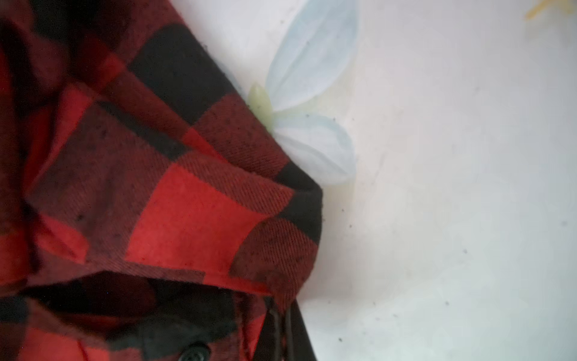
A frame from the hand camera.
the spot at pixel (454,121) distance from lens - 0.082 m
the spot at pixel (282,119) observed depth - 0.096 m
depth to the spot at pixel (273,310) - 0.079 m
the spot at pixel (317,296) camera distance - 0.098 m
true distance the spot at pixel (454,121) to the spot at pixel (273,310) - 0.102 m
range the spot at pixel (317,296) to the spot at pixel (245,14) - 0.131 m
